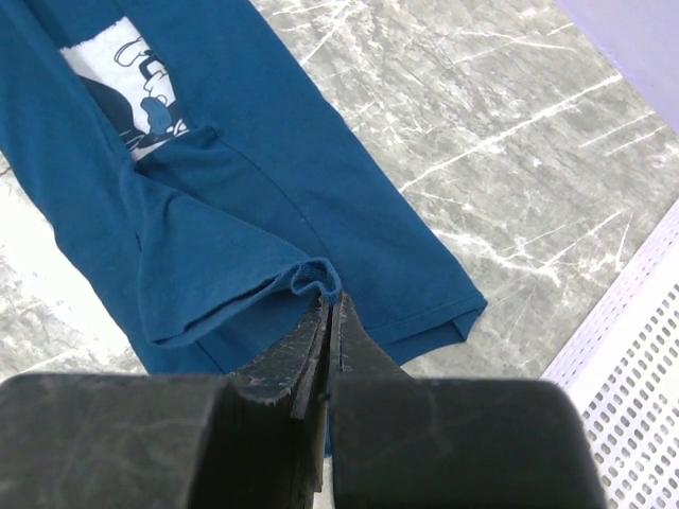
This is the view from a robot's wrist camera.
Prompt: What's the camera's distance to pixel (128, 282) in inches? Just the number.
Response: 11.4

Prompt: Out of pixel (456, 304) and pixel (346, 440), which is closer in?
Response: pixel (346, 440)

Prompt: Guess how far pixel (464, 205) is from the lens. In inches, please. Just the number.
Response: 13.9

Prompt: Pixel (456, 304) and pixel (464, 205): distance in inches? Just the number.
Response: 3.4

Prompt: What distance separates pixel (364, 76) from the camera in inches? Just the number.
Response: 14.0

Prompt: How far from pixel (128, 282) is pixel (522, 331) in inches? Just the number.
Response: 12.1

